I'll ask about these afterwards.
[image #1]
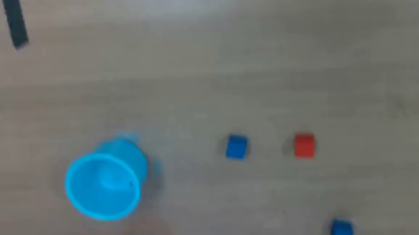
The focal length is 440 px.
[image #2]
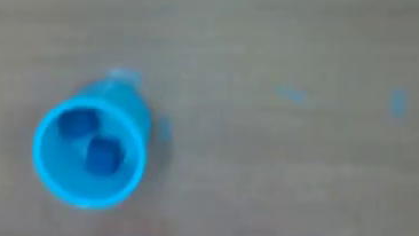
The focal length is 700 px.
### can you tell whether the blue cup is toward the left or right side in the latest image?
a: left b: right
a

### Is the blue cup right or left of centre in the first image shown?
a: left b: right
a

